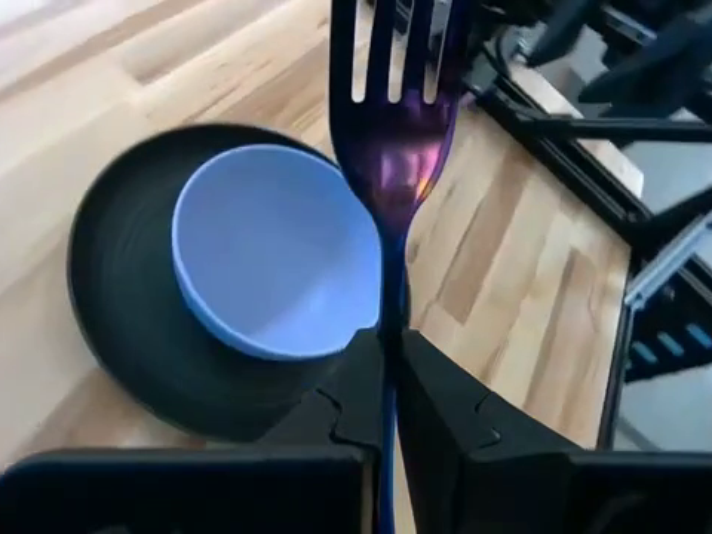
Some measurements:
Operator: Looking at this photo, what's the depth of the metallic fork seen at (x=392, y=135)?
a) 28 millimetres
b) 53 millimetres
c) 193 millimetres
d) 101 millimetres
Robot: d
Operator: What's farther from the viewpoint: the tines seen at (x=380, y=60) or the plate seen at (x=128, y=298)?
a) the plate
b) the tines
Robot: a
Operator: More than 500 millimetres between the camera and point (x=117, y=260)?
a) No
b) Yes
Robot: a
Operator: camera to point (x=3, y=416) distance pls
a) 159 millimetres
b) 274 millimetres
Robot: b
Operator: dist the metallic fork seen at (x=392, y=135) to point (x=18, y=273)?
a) 202 millimetres
b) 309 millimetres
c) 132 millimetres
Robot: b
Operator: Quick one: depth of point (x=100, y=426)?
a) 287 millimetres
b) 204 millimetres
Robot: a
Operator: Find the real distance, not the image one, between the tines seen at (x=380, y=60) and the plate seen at (x=128, y=298).
a) 275 millimetres
b) 510 millimetres
Robot: a
Operator: Along the camera's depth axis, how much farther is point (x=95, y=309) than point (x=362, y=380)?
a) 70 millimetres
b) 124 millimetres
c) 387 millimetres
d) 219 millimetres
Robot: d
